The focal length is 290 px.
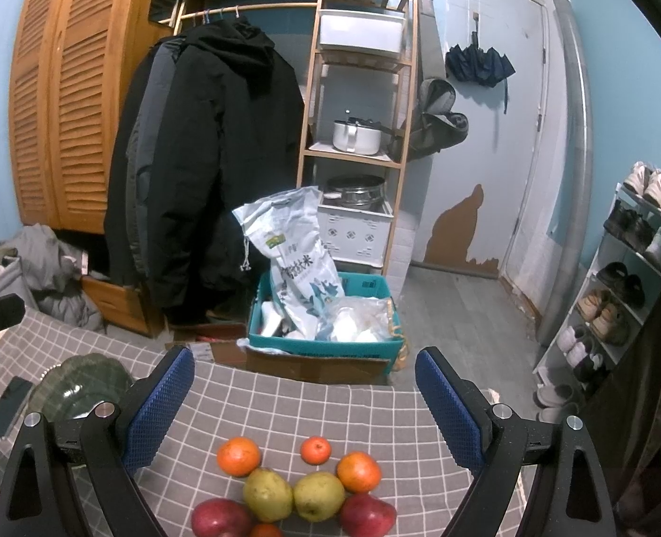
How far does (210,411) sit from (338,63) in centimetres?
105.4

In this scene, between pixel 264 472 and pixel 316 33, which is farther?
pixel 316 33

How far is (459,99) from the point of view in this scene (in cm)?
127.2

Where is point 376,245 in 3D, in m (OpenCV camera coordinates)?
(0.135, -0.068, 0.840)

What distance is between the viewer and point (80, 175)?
2.087ft

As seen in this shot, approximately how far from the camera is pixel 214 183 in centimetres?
62.9

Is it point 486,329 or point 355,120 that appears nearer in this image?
point 355,120

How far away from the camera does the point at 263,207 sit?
60.6 cm

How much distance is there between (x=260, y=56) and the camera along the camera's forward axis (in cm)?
62.1

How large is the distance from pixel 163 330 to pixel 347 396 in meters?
0.862

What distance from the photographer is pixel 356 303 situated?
2.139 feet

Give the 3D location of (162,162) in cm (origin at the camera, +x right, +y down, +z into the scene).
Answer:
(-37.2, -24.2, 54.6)

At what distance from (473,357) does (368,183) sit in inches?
33.40

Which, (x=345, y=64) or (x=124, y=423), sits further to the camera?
(x=345, y=64)

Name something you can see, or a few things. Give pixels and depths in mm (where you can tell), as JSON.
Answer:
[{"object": "shoe rack", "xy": [626, 268]}, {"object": "black phone", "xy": [9, 412]}, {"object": "wooden shelf", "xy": [351, 156], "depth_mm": 769}, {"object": "grey checked tablecloth", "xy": [300, 410], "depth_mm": 434}]

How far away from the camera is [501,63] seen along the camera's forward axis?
39.09 inches

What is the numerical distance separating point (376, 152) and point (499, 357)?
3.345 ft

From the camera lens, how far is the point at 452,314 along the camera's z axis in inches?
54.35
